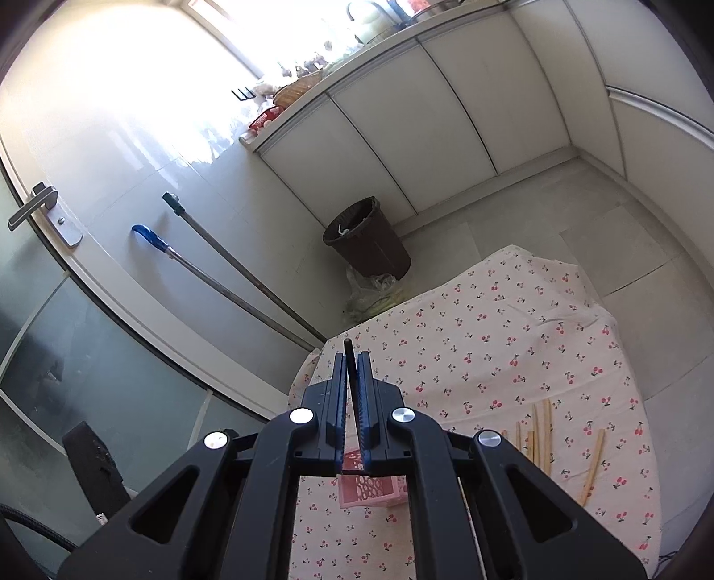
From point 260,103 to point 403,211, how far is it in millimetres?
1009

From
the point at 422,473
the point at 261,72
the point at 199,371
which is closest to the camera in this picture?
the point at 422,473

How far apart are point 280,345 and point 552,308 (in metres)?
0.706

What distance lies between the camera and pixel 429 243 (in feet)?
3.671

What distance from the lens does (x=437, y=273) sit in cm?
97.9

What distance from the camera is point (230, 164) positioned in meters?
0.885

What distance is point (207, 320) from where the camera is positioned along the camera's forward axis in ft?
2.042

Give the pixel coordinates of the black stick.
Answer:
(348, 353)

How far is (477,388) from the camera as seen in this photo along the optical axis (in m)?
0.346

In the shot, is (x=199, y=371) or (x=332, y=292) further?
(x=332, y=292)

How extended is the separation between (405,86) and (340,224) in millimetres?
623

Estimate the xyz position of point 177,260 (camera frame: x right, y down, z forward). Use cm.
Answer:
(-41.9, -8.3, 56.2)

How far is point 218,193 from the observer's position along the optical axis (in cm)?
80.1

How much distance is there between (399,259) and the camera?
105.6cm

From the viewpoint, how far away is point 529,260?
423 mm

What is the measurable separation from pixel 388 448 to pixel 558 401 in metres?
0.324

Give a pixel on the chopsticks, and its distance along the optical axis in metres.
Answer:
(547, 437), 0.237 metres

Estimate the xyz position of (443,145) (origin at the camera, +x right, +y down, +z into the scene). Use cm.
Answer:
(35.5, -58.0, 91.3)

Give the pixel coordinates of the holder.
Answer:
(371,493)

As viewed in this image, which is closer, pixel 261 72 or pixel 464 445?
pixel 464 445
